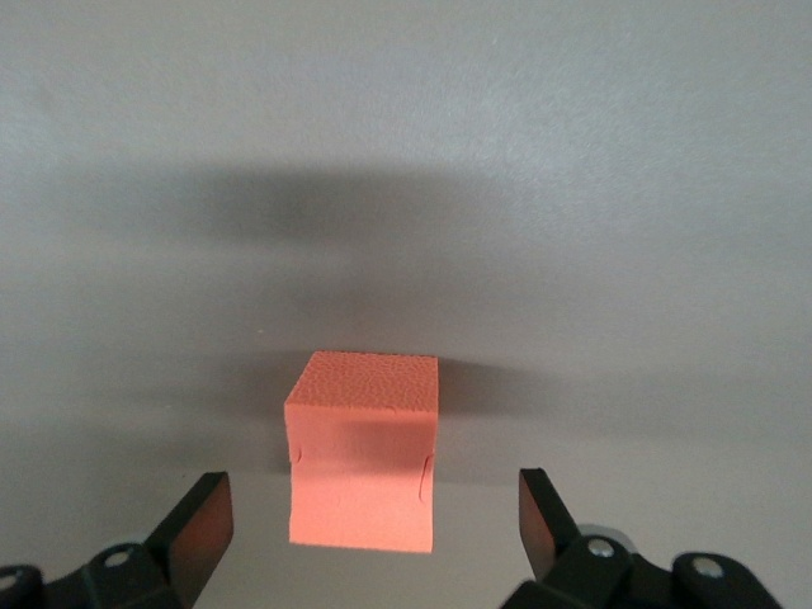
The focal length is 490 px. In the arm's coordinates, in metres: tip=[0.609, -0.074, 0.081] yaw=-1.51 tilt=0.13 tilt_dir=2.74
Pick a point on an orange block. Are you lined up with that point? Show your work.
Orange block: pixel (359, 409)
Where the gripper would land: (385, 437)
Gap right in the image ≈ -0.010 m
Gap up in the image ≈ 0.012 m
Image right, in the arm's axes = (cos(yaw), sin(yaw)) = (cos(-1.51), sin(-1.51)) = (0.061, -0.998)
Image up, in the arm's axes = (-sin(yaw), cos(yaw)) = (0.998, 0.061)
Move = gap right × image right + gap up × image up = -0.010 × (0.061, -0.998) + 0.012 × (0.998, 0.061) = (0.011, 0.011) m
New position = tip + move = (0.609, -0.074) + (0.011, 0.011) = (0.620, -0.063) m
Distance to move = √(0.011² + 0.011²) = 0.016 m
Lined up (within 0.02 m)? 0.016 < 0.02, so yes
